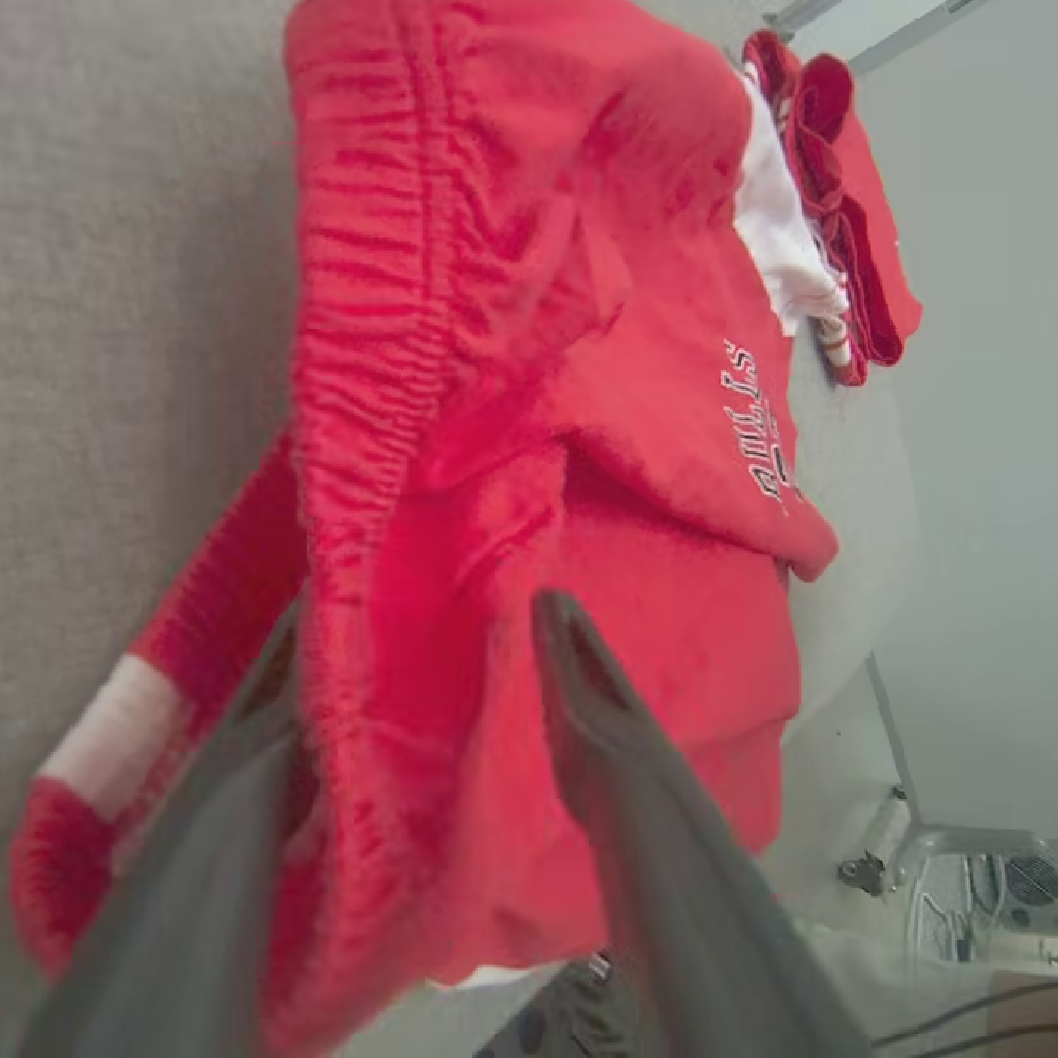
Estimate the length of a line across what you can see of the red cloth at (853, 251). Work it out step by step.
Actual size ≈ 16.2 cm
Opposite edges: (794, 54), (888, 365)
Size in pixels = √((888 - 794)² + (365 - 54)²) = 325 px
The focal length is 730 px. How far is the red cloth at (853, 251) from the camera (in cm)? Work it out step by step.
Depth = focal length · actual size / size in pixels = 730 · 16.2 / 325 = 36.4 cm
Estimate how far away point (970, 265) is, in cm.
87.8
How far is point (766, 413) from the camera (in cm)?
24.0
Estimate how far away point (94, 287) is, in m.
0.117
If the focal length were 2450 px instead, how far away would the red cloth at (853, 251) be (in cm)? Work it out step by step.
Depth = focal length · actual size / size in pixels = 2450 · 16.2 / 325 = 122.1 cm
